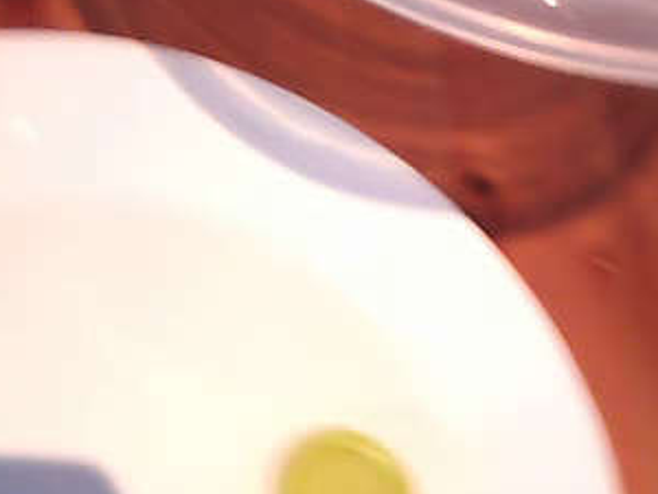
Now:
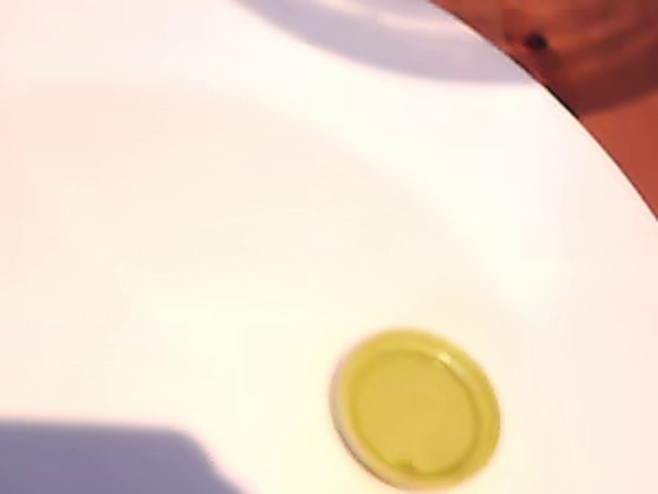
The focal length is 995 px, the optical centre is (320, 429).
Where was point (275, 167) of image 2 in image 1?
[238, 275]
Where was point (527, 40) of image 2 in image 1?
[470, 181]
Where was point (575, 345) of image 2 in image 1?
[483, 450]
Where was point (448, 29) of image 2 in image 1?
[398, 169]
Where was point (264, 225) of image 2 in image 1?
[225, 324]
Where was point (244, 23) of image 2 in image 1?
[223, 149]
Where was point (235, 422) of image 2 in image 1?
out of view
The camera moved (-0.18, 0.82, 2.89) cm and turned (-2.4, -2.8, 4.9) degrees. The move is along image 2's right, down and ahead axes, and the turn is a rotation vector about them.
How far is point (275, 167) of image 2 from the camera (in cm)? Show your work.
Match in image 1: (238, 275)
Lens distortion: small
With the camera's turn undone = (238, 275) rotated by (2.4, 2.8, -4.9) degrees = (272, 238)
Shift in y = 238 - 167 = 71 px
Pixels from centre = 238 - 429 = -191 px
Depth = (focal length * move down - pixels from centre * move ahead) / shift = (995 * 0.82 - (-191) * 2.89) / 71 = (815.9 - (-551.99)) / 71 = 1367.89 / 71 = 19.3 cm
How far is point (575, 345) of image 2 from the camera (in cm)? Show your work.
Match in image 1: (483, 450)
Lens distortion: small
With the camera's turn undone = (483, 450) rotated by (2.4, 2.8, -4.9) degrees = (533, 392)
Shift in y = 392 - 345 = 47 px
Pixels from centre = 392 - 429 = -37 px
Depth = (focal length * move down - pixels from centre * move ahead) / shift = (995 * 0.82 - (-37) * 2.89) / 47 = (815.9 - (-106.93)) / 47 = 922.83 / 47 = 19.6 cm
